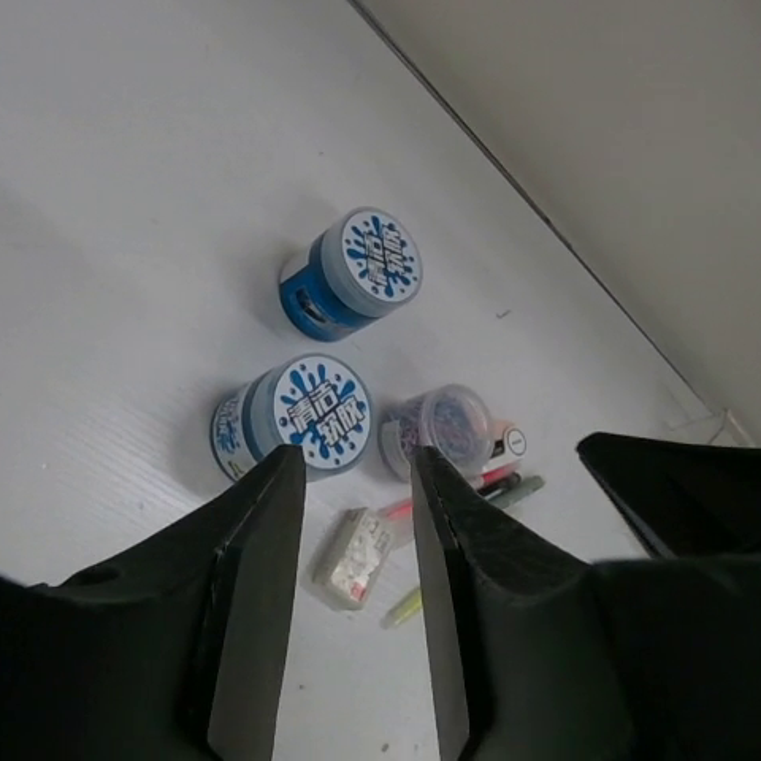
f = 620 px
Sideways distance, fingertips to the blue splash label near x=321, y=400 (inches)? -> I'd say 0.9 inches left.
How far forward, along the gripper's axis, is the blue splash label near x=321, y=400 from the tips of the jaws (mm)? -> Approximately 113 millimetres.
